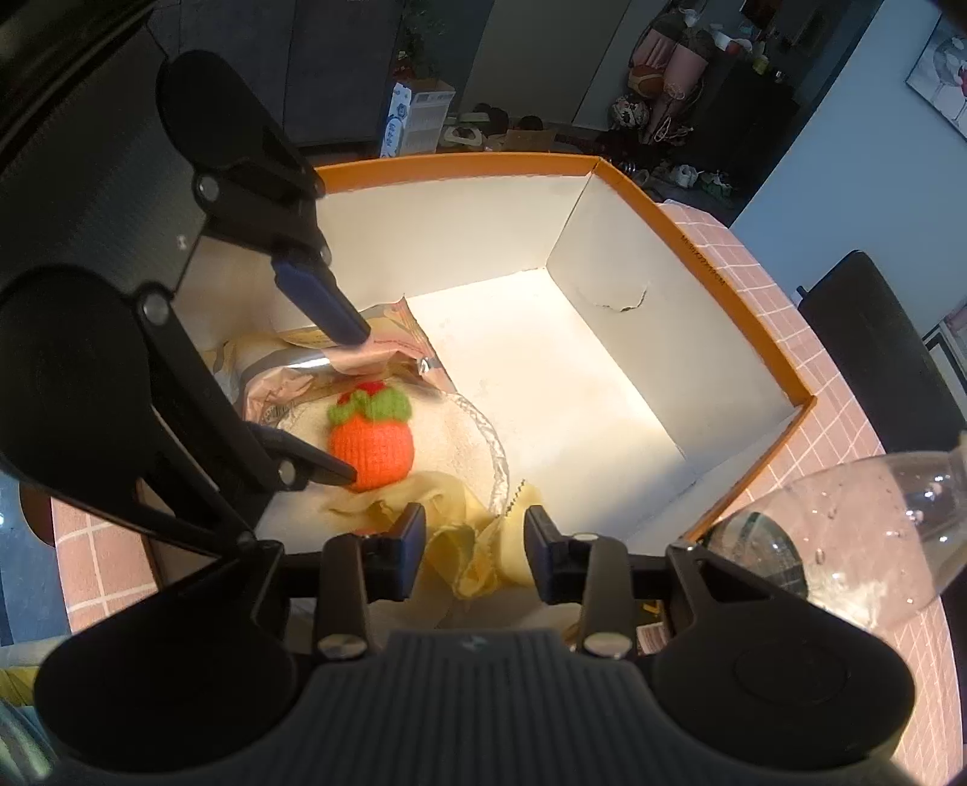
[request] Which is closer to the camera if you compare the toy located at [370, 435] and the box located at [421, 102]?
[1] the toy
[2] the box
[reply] [1] the toy
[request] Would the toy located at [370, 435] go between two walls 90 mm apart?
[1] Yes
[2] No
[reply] [1] Yes
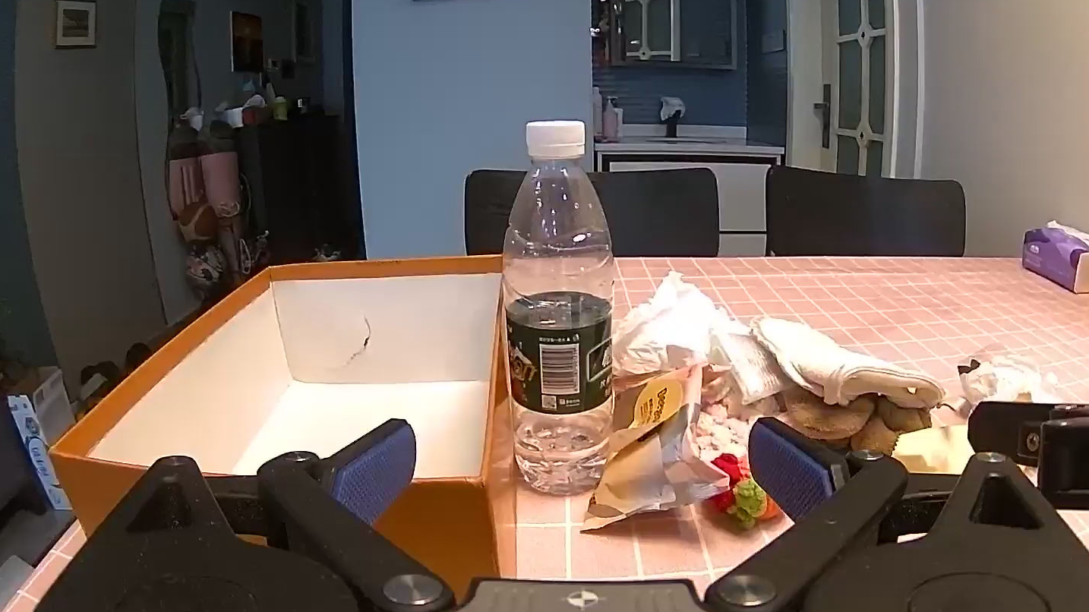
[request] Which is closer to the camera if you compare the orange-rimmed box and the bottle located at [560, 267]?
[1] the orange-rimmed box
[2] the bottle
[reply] [2] the bottle
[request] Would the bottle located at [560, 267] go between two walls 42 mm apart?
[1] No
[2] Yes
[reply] [1] No
